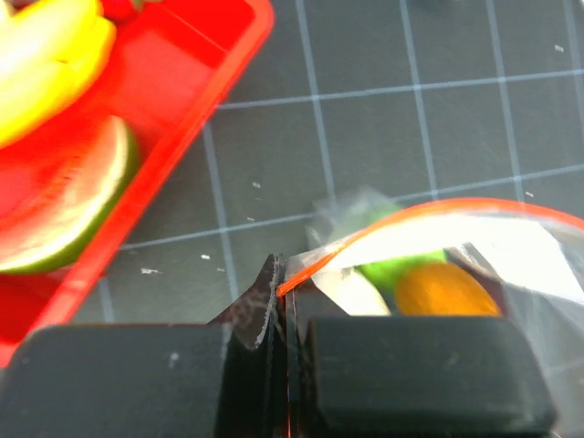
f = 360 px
the spot at pixel (49, 109) to the spot at pixel (472, 348) dist (mm) = 299
range the spot at pixel (351, 219) to the spot at pixel (457, 37) (mm) = 226
the spot at pixel (22, 48) depth (from camera) (mm) = 222
estimated 3D distance, the spot at pixel (22, 48) to the spot at pixel (36, 206) (mm) = 106
estimated depth of the spot at pixel (49, 109) (mm) = 248
depth order the spot at pixel (36, 206) vs the spot at pixel (457, 37) - farther = spot at pixel (457, 37)
the spot at pixel (503, 363) camera distance (mm) = 32
